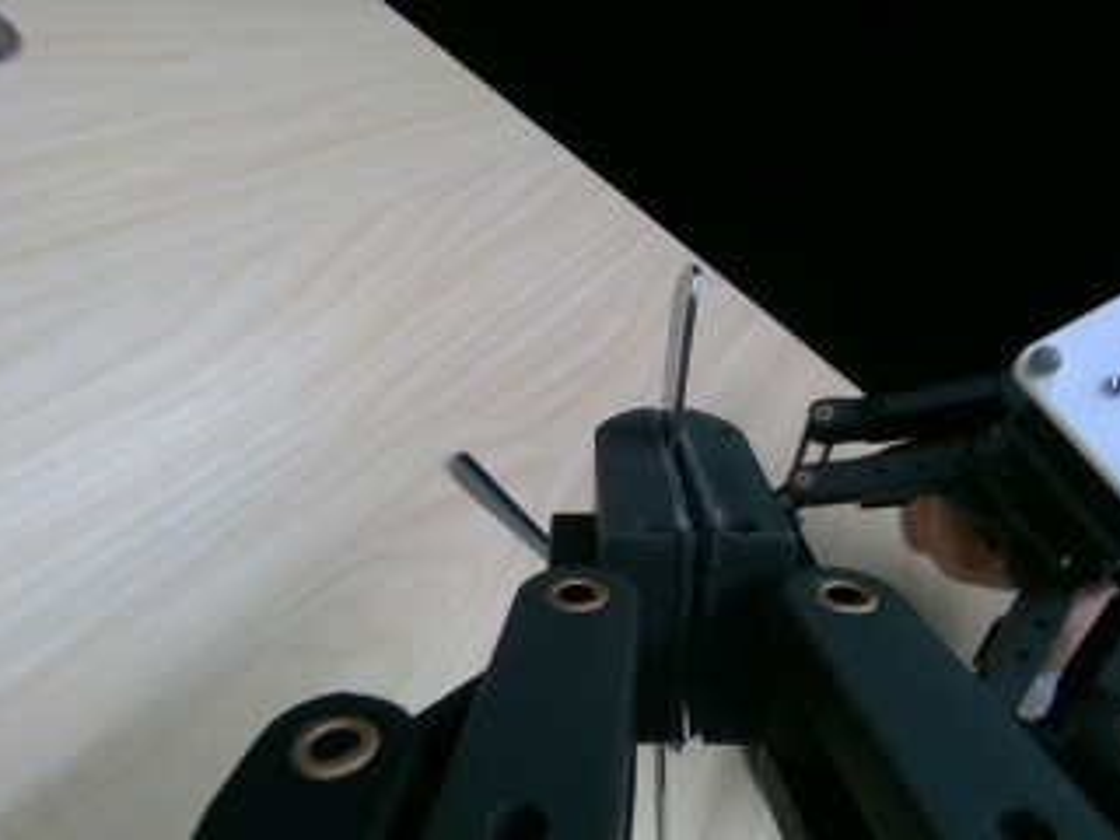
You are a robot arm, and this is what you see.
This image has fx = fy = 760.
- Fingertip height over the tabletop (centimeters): 13.3
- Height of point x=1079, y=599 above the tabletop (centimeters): 10.3
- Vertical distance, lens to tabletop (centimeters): 20.5
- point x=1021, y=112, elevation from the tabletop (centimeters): 14.2
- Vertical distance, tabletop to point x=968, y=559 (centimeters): 6.9
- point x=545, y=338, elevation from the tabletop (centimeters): 0.0
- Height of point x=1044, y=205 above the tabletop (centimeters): 11.0
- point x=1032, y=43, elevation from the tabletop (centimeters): 17.4
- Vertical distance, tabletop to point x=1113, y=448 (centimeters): 14.9
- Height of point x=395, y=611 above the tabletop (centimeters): 0.0
